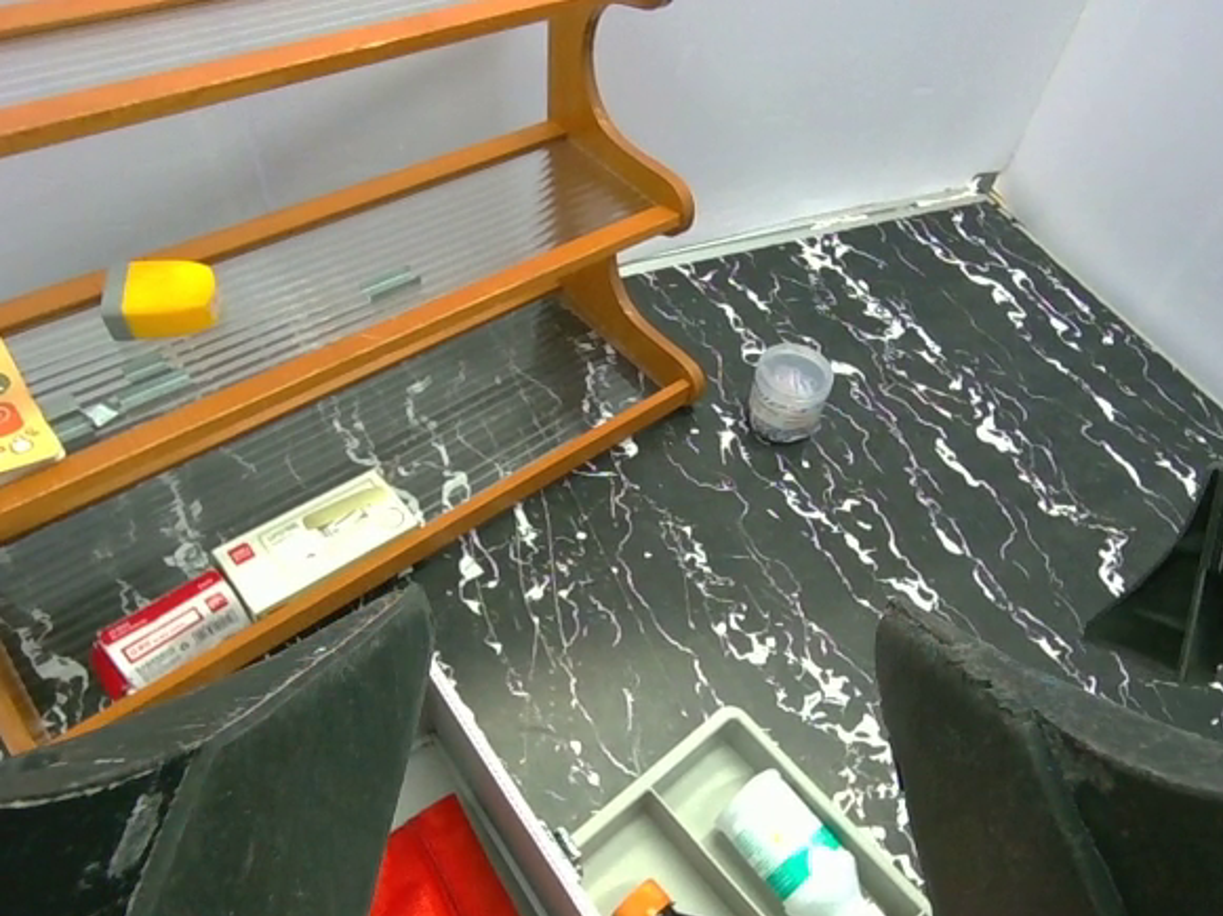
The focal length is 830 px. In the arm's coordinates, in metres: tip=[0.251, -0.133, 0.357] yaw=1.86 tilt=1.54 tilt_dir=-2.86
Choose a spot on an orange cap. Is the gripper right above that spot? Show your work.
Orange cap: pixel (647, 900)
Spot straight below the gripper: (577, 910)
Offset right in the image ≈ 0.037 m
Offset up in the image ≈ 0.023 m
Image right, in the arm's axes = (cos(yaw), sin(yaw)) = (cos(1.86), sin(1.86)) = (-0.285, 0.958)
Image up, in the arm's axes = (-sin(yaw), cos(yaw)) = (-0.958, -0.285)
Move = offset right * image right + offset up * image up = 0.037 * (-0.285, 0.958) + 0.023 * (-0.958, -0.285) = (-0.033, 0.029) m
New position = tip + move = (0.251, -0.133) + (-0.033, 0.029) = (0.218, -0.104) m
Length of the move = sqrt((-0.033)^2 + 0.029^2) = 0.044 m
Lined up (within 0.02 m)? 0.044 >= 0.02, so no
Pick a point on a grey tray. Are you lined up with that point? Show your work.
Grey tray: pixel (657, 832)
Spot straight below the gripper: (577, 910)
Offset right in the image ≈ 0.047 m
Offset up in the image ≈ 0.066 m
Image right, in the arm's axes = (cos(yaw), sin(yaw)) = (cos(1.86), sin(1.86)) = (-0.285, 0.958)
Image up, in the arm's axes = (-sin(yaw), cos(yaw)) = (-0.958, -0.285)
Move = offset right * image right + offset up * image up = 0.047 * (-0.285, 0.958) + 0.066 * (-0.958, -0.285) = (-0.077, 0.026) m
New position = tip + move = (0.251, -0.133) + (-0.077, 0.026) = (0.174, -0.107) m
Length of the move = sqrt((-0.077)^2 + 0.026^2) = 0.081 m
Lined up (within 0.02 m)? 0.081 >= 0.02, so no
